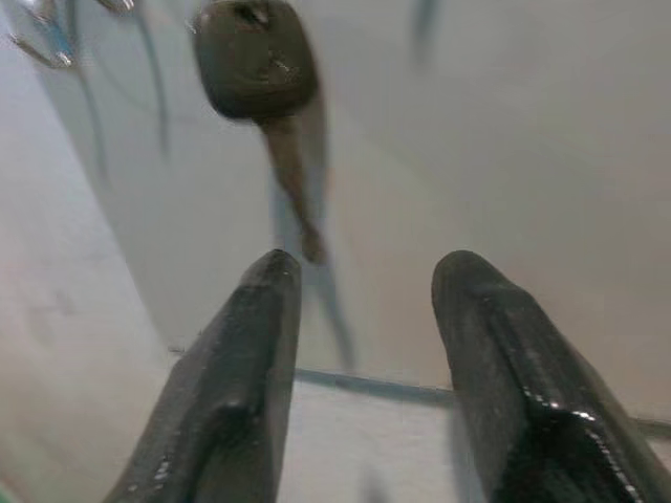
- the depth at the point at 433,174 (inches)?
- Approximately 4.7in.
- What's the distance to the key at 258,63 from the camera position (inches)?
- Approximately 4.6in.
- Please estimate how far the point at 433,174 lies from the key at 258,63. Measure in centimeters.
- Approximately 5.7cm.
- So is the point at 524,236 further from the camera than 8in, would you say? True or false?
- False.
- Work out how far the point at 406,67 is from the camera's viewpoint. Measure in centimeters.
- Approximately 11.1cm.
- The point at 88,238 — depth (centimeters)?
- Approximately 27.6cm.
